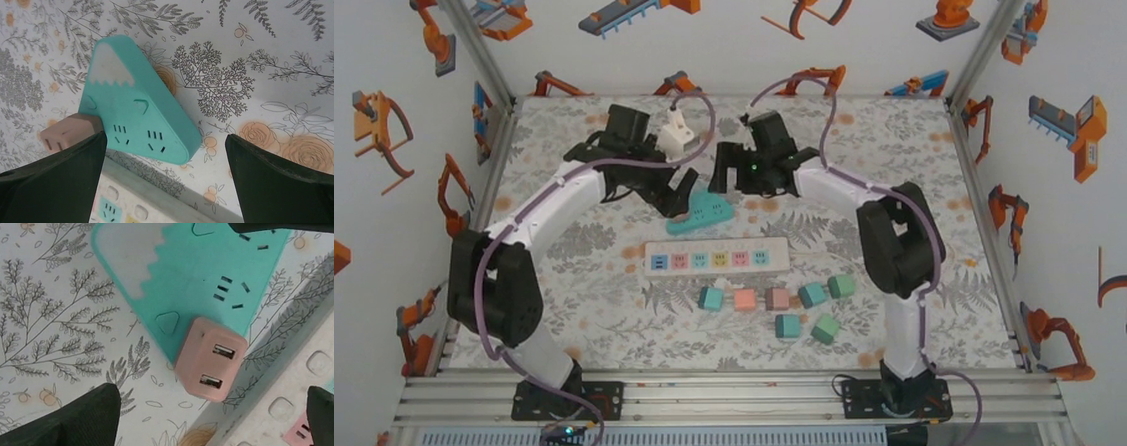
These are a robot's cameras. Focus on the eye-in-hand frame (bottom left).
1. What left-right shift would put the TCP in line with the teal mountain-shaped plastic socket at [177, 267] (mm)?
22 left
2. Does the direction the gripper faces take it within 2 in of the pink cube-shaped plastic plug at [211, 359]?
yes
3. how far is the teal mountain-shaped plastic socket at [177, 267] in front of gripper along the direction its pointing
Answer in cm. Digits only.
9.8
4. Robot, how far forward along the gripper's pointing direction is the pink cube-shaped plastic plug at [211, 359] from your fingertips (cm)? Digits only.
3.6
